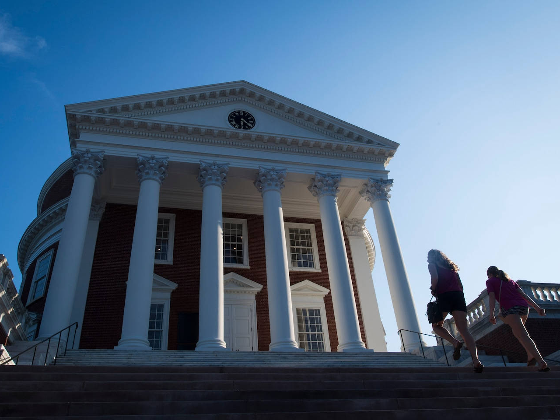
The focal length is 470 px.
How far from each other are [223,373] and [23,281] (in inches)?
890

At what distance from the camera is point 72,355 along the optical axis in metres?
14.2

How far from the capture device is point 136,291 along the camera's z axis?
55.4ft

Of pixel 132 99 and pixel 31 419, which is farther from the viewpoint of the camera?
pixel 132 99

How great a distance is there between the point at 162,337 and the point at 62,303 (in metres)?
6.27

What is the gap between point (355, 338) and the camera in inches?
705

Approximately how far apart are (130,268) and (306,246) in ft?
37.1

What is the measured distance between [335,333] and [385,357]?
289 inches

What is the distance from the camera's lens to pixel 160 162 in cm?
2025

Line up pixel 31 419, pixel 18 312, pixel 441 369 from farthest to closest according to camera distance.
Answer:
1. pixel 18 312
2. pixel 441 369
3. pixel 31 419

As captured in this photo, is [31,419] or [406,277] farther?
[406,277]

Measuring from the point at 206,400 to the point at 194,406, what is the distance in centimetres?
28

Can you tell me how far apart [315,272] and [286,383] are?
16.8 metres

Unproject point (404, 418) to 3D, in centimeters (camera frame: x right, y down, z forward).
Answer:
(173, 290, 662)

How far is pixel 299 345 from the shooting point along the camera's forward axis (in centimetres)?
2258

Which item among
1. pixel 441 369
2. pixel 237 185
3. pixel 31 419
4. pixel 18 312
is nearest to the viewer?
pixel 31 419

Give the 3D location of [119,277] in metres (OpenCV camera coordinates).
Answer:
(-7.61, 3.20, 22.56)

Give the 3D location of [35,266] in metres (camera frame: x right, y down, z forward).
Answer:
(-13.43, 3.11, 26.16)

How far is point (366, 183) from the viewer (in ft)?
75.7

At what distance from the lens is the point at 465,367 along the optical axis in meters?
11.0

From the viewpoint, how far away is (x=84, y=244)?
74.7 ft

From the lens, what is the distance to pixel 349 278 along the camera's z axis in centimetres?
1918

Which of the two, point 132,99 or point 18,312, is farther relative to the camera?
point 132,99
